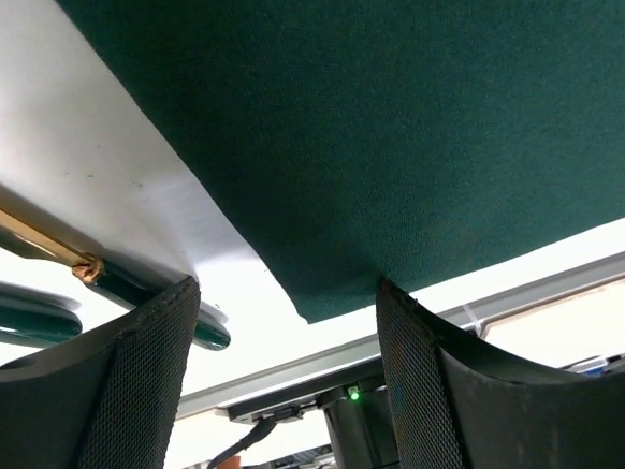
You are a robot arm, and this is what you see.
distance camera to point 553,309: 30 centimetres
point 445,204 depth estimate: 13 centimetres
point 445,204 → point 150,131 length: 9 centimetres
